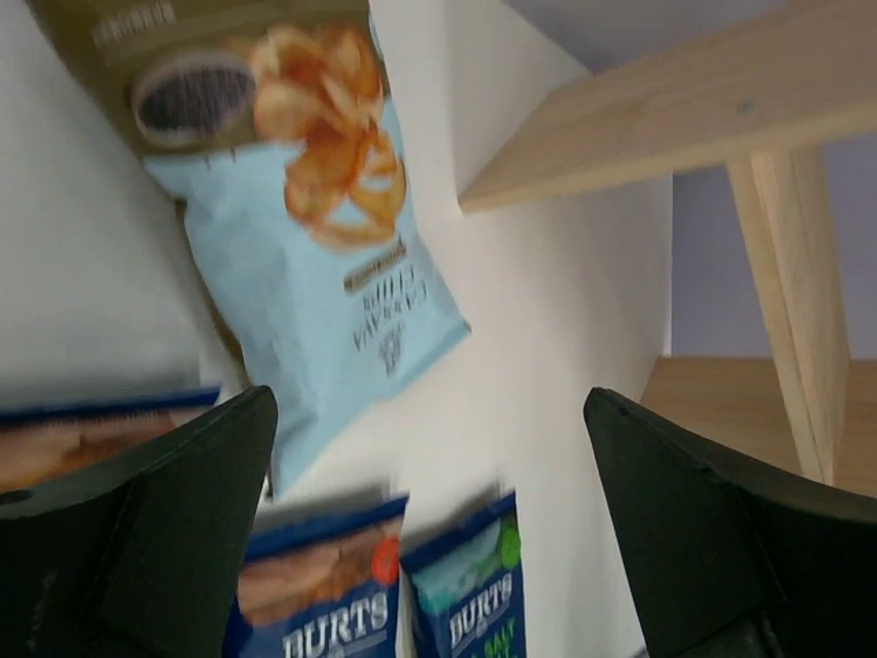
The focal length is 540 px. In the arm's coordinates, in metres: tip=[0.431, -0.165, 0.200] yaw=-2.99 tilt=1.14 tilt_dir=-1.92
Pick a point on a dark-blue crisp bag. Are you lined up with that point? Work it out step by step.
Dark-blue crisp bag: at (318, 583)
Where the gripper would land if lowered straight down: (176, 382)
Offset right in the picture ~ 0.076 m
Offset up in the picture ~ -0.118 m
Picture right, in the arm's axes = (cos(yaw), sin(yaw)) = (cos(-2.99), sin(-2.99)) = (-0.989, -0.151)
Picture up, in the arm's axes = (-sin(yaw), cos(yaw)) = (0.151, -0.989)
Move = offset right * picture right + offset up * picture up = 0.076 * (-0.989, -0.151) + (-0.118) * (0.151, -0.989) = (-0.093, 0.105) m
Target = tip + move = (0.431, -0.165) + (-0.093, 0.105) = (0.338, -0.060) m
Distance to move = sqrt((-0.093)**2 + 0.105**2) = 0.140 m
Lined up (within 0.02 m)? 0.140 >= 0.02, so no
